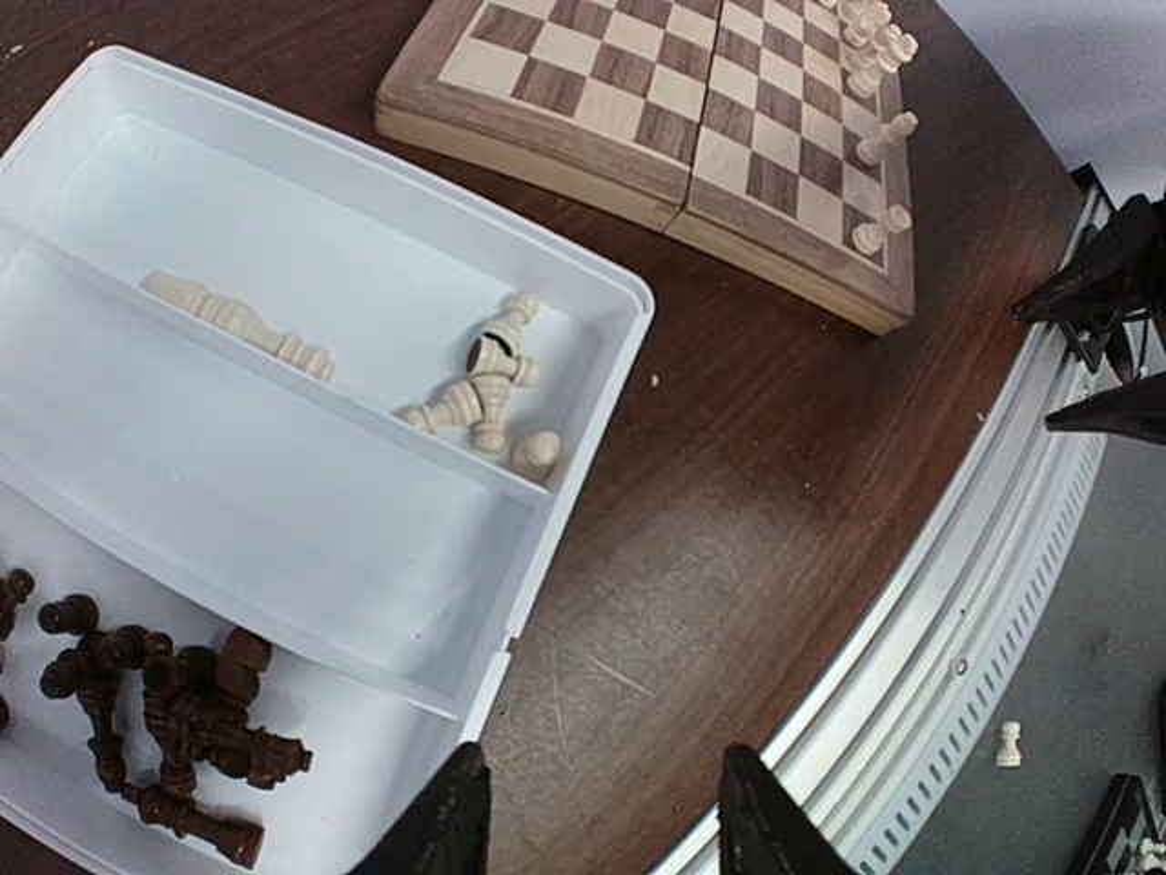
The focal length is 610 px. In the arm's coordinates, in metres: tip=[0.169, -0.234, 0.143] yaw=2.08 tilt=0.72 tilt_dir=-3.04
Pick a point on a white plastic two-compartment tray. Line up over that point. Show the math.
White plastic two-compartment tray: at (192, 483)
Where the gripper would land: (507, 690)
Error right in the picture ≈ -0.114 m
Error up in the picture ≈ 0.062 m
Picture right, in the arm's axes = (cos(yaw), sin(yaw)) = (cos(2.08), sin(2.08)) = (-0.487, 0.873)
Picture up, in the arm's axes = (-sin(yaw), cos(yaw)) = (-0.873, -0.487)
Move = error right * picture right + error up * picture up = -0.114 * (-0.487, 0.873) + 0.062 * (-0.873, -0.487) = (0.001, -0.130) m
New position = tip + move = (0.169, -0.234) + (0.001, -0.130) = (0.170, -0.364) m
Length of the move = sqrt(0.001^2 + (-0.130)^2) = 0.130 m
Lined up before moving (within 0.02 m)? 0.130 >= 0.02, so no
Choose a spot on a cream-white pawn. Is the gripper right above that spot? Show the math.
Cream-white pawn: at (871, 236)
Where the gripper would land: (507, 690)
Error right in the picture ≈ 0.175 m
Error up in the picture ≈ 0.202 m
Picture right, in the arm's axes = (cos(yaw), sin(yaw)) = (cos(2.08), sin(2.08)) = (-0.487, 0.873)
Picture up, in the arm's axes = (-sin(yaw), cos(yaw)) = (-0.873, -0.487)
Move = error right * picture right + error up * picture up = 0.175 * (-0.487, 0.873) + 0.202 * (-0.873, -0.487) = (-0.262, 0.054) m
New position = tip + move = (0.169, -0.234) + (-0.262, 0.054) = (-0.093, -0.180) m
Length of the move = sqrt((-0.262)^2 + 0.054^2) = 0.268 m
Lined up (within 0.02 m)? 0.268 >= 0.02, so no
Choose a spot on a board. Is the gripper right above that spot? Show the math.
Board: at (702, 119)
Where the gripper would land: (507, 690)
Error right in the picture ≈ 0.084 m
Error up in the picture ≈ 0.251 m
Picture right, in the arm's axes = (cos(yaw), sin(yaw)) = (cos(2.08), sin(2.08)) = (-0.487, 0.873)
Picture up, in the arm's axes = (-sin(yaw), cos(yaw)) = (-0.873, -0.487)
Move = error right * picture right + error up * picture up = 0.084 * (-0.487, 0.873) + 0.251 * (-0.873, -0.487) = (-0.260, -0.049) m
New position = tip + move = (0.169, -0.234) + (-0.260, -0.049) = (-0.091, -0.283) m
Length of the move = sqrt((-0.260)^2 + (-0.049)^2) = 0.265 m
Lined up (within 0.02 m)? 0.265 >= 0.02, so no
